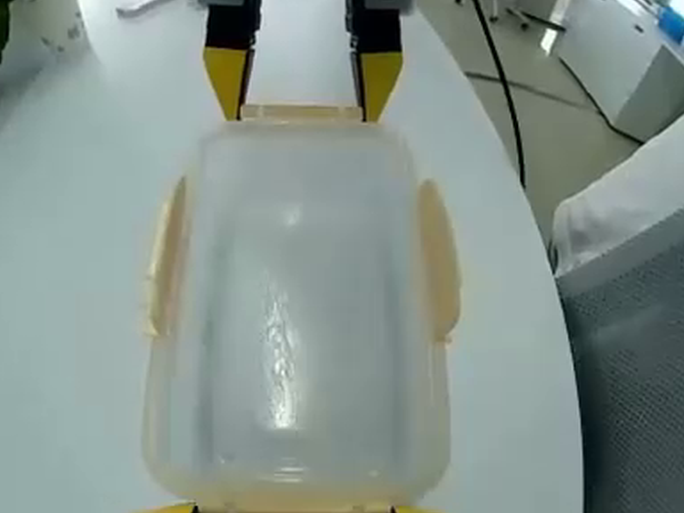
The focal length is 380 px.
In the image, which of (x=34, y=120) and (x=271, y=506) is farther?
(x=34, y=120)

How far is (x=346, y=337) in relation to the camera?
172 millimetres

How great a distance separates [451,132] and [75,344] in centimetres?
32.3

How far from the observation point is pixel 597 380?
8.12 inches

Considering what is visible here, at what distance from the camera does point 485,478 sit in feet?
0.561

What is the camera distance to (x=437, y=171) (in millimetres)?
276

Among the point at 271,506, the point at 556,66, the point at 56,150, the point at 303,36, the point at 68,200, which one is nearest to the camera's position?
the point at 271,506

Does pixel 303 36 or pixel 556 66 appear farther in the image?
pixel 556 66

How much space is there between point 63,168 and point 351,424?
12.30 inches

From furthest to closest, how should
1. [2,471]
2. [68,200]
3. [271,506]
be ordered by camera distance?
[68,200], [2,471], [271,506]

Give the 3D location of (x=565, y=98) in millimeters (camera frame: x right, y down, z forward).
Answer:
(1353, -1018, 1848)

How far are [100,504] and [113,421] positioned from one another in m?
0.051

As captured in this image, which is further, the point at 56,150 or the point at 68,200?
the point at 56,150

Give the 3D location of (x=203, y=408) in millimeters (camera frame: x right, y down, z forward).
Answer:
(-61, 66, 148)

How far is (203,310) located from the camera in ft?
0.578

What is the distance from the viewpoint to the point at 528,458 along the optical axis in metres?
0.178

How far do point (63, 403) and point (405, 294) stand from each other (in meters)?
0.208

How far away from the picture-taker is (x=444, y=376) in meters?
0.197

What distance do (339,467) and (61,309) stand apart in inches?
7.95

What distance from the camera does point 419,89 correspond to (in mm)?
331

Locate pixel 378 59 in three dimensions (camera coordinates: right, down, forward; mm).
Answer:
(20, -95, 163)

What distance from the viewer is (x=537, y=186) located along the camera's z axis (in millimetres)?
1399

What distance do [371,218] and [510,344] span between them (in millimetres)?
114
